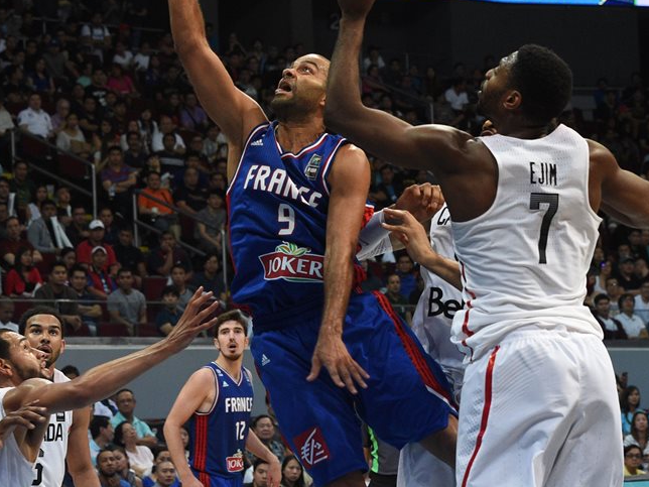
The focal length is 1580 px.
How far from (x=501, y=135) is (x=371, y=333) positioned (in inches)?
41.9

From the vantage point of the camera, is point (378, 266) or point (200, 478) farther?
point (378, 266)

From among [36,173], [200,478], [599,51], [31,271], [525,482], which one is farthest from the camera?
[599,51]

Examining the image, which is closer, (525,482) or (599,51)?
(525,482)

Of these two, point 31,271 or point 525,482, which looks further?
point 31,271

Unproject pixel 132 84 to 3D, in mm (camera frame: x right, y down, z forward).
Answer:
(-2712, -2249, 22196)

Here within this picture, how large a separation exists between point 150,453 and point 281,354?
755 centimetres

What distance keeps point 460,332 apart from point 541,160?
0.64 m

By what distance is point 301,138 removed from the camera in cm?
607

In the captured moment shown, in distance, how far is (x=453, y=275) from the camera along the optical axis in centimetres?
643

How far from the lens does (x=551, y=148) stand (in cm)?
514

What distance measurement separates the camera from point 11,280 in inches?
601

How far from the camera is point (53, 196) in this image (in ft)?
59.5

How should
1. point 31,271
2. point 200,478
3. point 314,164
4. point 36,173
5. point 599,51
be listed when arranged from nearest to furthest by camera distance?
point 314,164 → point 200,478 → point 31,271 → point 36,173 → point 599,51

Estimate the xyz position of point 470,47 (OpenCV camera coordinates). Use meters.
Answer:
(2.72, -3.65, 29.43)

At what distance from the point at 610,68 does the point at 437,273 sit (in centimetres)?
2542

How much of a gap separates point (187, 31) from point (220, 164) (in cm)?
1473

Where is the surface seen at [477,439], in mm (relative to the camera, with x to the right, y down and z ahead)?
(481, 616, 5011)

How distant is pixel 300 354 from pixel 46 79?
50.7 ft

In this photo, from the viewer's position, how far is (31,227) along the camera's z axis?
55.1ft

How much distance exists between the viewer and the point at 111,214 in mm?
17793

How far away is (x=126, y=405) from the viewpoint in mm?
13697

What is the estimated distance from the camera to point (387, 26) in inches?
1166
